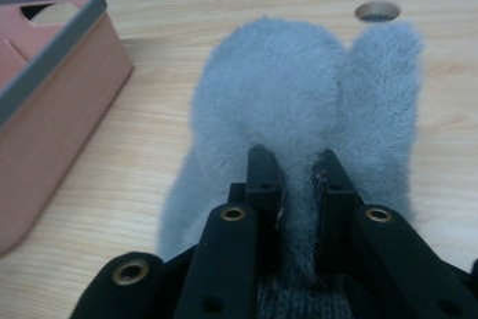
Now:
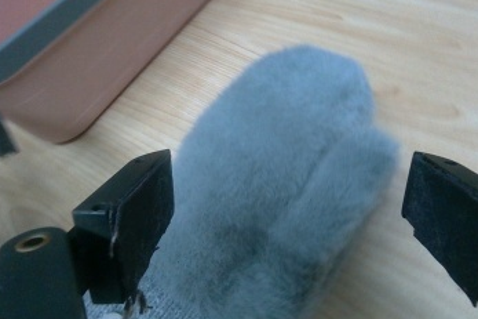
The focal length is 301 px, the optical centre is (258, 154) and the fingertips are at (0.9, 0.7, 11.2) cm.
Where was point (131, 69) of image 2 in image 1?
[64, 161]
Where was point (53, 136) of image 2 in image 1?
out of view
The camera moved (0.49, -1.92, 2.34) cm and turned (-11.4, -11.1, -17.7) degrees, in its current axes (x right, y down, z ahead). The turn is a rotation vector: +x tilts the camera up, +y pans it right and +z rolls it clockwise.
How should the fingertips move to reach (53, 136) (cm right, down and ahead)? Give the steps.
Match in image 1: out of view, so can't triangulate
Depth by eye ≈ 23.2 cm
Right of the camera ≈ -16.0 cm
Down from the camera ≈ -1.4 cm
From the fingertips = (right, down, depth) - fingertips = (-16.0, -1.4, 23.2) - (0.9, 0.7, 11.2) = (-16.9, -2.1, 12.0) cm
Is that point where the fingertips would close? no
